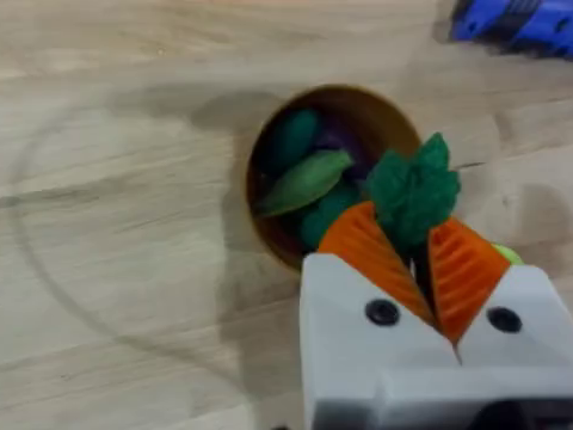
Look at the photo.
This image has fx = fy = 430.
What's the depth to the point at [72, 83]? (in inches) 14.5 inches
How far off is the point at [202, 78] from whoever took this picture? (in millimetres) 388 millimetres
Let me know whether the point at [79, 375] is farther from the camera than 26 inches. no
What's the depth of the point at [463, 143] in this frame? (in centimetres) 43.4 centimetres
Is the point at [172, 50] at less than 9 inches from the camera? no
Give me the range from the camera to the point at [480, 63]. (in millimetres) 439 millimetres
